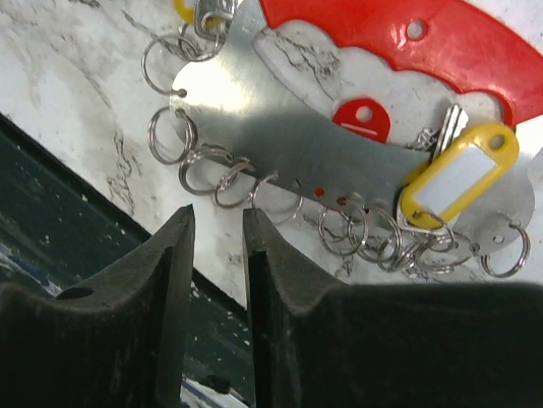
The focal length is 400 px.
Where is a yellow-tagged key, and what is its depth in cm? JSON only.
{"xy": [484, 151], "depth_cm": 14.6}
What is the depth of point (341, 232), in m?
0.179
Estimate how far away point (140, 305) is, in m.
0.065
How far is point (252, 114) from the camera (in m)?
0.163
